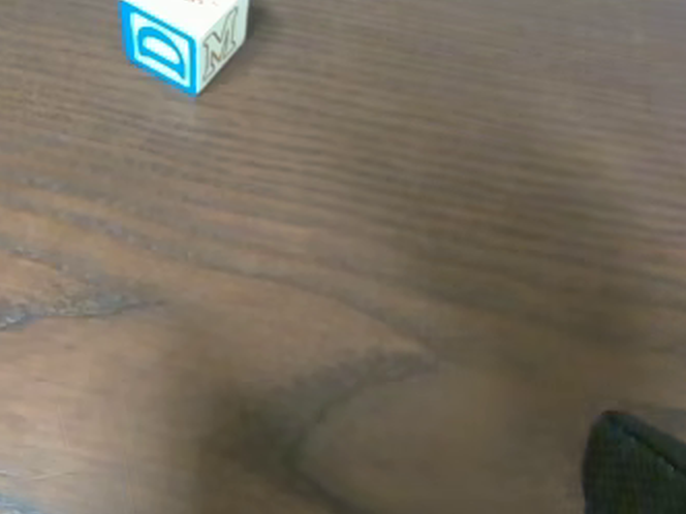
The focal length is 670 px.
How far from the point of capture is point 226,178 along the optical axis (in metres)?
0.21

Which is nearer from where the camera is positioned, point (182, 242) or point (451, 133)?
point (182, 242)

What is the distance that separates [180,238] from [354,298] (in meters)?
0.06

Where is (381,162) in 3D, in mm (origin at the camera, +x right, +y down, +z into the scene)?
(12, -31, 223)

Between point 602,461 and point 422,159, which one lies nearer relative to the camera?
point 602,461

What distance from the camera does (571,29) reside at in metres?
0.26

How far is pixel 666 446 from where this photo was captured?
0.279ft

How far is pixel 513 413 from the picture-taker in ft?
0.64

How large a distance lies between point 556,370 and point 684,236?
6.9 centimetres

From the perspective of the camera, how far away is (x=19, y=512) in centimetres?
15.9

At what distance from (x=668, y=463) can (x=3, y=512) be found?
148 mm

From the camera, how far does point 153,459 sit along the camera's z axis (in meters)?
0.17

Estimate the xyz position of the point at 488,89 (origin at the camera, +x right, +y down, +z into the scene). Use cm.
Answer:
(5.0, -6.0, 24.4)

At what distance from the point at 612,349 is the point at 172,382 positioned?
0.420ft

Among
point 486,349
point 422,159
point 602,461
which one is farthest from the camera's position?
point 422,159

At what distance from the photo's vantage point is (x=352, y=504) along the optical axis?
17.7 cm

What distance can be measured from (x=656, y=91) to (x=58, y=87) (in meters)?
0.21

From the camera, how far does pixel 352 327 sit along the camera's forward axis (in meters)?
0.20

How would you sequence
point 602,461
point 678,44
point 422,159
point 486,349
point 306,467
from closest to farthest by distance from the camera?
point 602,461 → point 306,467 → point 486,349 → point 422,159 → point 678,44

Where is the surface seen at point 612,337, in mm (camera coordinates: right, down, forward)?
(78, 23, 212)

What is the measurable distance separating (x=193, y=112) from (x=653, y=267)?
155 mm

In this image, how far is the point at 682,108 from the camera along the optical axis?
0.840 ft

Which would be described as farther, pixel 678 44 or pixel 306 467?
pixel 678 44
